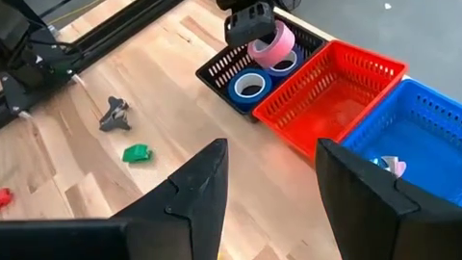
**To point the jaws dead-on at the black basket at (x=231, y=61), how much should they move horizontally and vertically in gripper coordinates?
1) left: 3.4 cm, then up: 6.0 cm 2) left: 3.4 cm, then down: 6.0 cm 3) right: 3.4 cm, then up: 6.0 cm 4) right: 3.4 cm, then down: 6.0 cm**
2)

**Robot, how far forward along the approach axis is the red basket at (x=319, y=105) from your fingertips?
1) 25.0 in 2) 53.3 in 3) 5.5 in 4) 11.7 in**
4)

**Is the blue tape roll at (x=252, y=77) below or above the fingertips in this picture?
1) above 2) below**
1)

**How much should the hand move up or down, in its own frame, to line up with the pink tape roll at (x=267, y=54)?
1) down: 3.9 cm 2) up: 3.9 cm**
1)

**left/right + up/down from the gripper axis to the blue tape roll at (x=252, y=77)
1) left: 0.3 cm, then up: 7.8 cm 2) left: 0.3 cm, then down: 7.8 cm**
2)

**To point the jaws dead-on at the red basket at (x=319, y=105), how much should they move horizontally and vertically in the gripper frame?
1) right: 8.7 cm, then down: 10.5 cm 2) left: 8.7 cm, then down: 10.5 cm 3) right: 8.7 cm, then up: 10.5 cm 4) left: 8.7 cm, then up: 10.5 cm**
1)

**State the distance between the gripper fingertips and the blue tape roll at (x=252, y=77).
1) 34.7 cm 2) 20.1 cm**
1)

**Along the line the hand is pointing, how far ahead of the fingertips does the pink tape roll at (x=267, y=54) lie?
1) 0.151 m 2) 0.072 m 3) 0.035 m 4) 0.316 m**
4)

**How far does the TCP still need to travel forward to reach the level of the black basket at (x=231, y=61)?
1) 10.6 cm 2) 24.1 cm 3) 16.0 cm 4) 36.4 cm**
4)

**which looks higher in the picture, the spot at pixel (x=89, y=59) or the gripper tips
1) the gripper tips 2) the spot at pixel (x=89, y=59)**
2)

